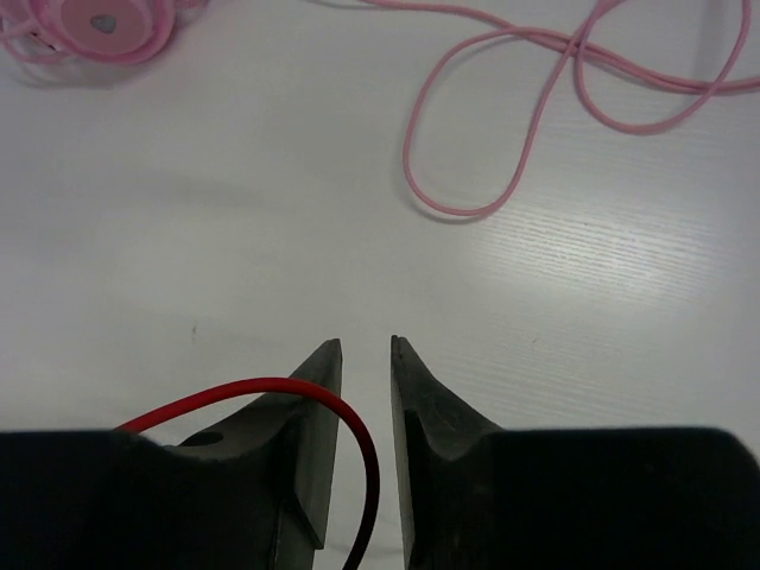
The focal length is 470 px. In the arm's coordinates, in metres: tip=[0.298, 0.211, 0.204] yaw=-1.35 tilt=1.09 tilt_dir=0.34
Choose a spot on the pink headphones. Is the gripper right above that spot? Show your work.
Pink headphones: at (125, 32)
Where the gripper would land: (433, 369)
Gap right in the picture ≈ -0.219 m
Gap up in the picture ≈ 0.254 m
Picture right, in the arm's axes = (cos(yaw), sin(yaw)) = (cos(-1.35), sin(-1.35)) = (0.219, -0.976)
Picture up, in the arm's axes = (-sin(yaw), cos(yaw)) = (0.976, 0.219)
Move = gap right × picture right + gap up × picture up = -0.219 × (0.219, -0.976) + 0.254 × (0.976, 0.219) = (0.200, 0.269) m
New position = tip + move = (0.298, 0.211) + (0.200, 0.269) = (0.498, 0.480) m
Distance to move = √(0.200² + 0.269²) = 0.335 m
Lined up (within 0.02 m)? 0.335 ≥ 0.02, so no
